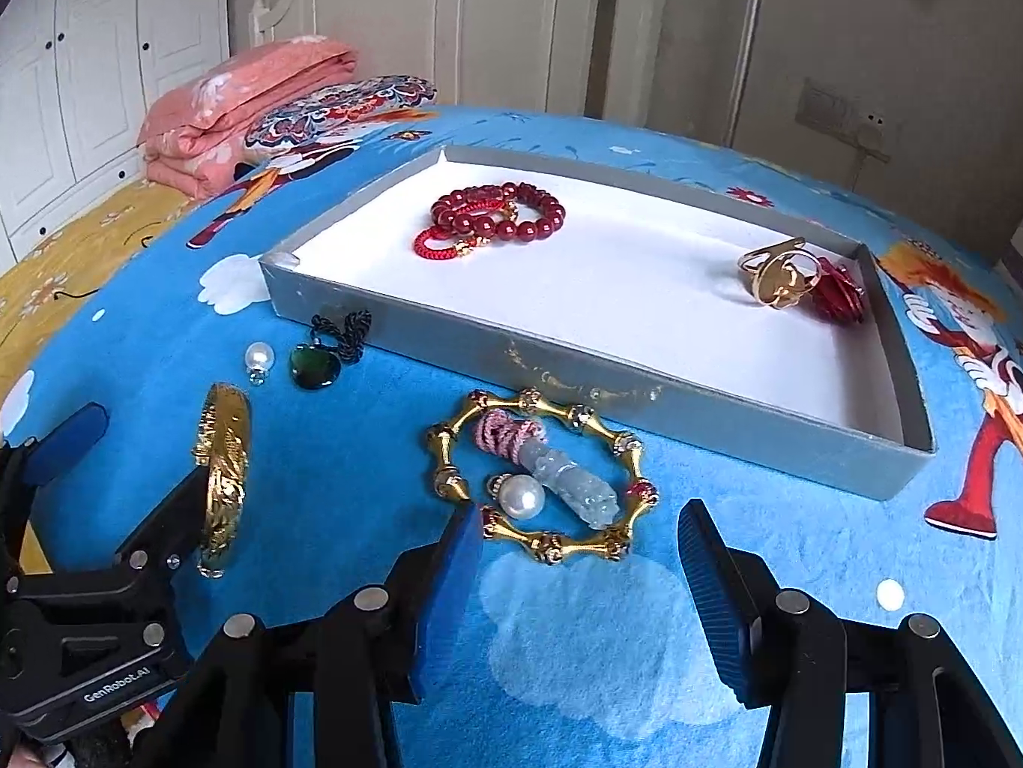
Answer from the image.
Consider two statements: the pearl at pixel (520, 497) is to the right of the green pendant, and the pearl is to the left of the green pendant. Which statement fails, the second claim or the first claim?
The second claim.
With image x growing to the right, if the target is the pearl and the gripper is at the green pendant, is the error (target x minus gripper x) negative or positive?
Positive.
If you rotated this photo by 180 degrees, would the green pendant be the higher of the two, compared with the pearl?
No.
Scanning the photo from its right edge to its left, does the centre come after or before the grey box at pixel (862, 463)?
After.
If paint floods the photo upward from the bottom, does the green pendant stay clear of it longer than the pearl?
Yes.
